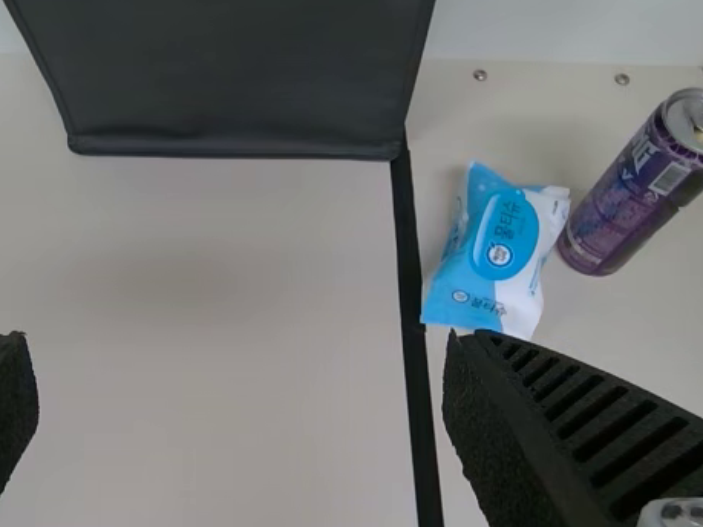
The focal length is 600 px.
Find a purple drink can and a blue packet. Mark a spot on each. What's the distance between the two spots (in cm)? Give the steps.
Purple drink can: pixel (697, 134), depth ≈ 36.4 cm
Blue packet: pixel (486, 287), depth ≈ 43.4 cm
Gap across the image ≈ 14.0 cm
Depth gap = 43.4 - 36.4 = 7.0 cm
Straight-line distance = √(gap across the image² + depth gap²) = √(14.0² + 7.0²) = 15.7 cm
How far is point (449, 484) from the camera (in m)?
0.419
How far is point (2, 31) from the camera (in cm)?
57.0
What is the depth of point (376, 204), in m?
0.519
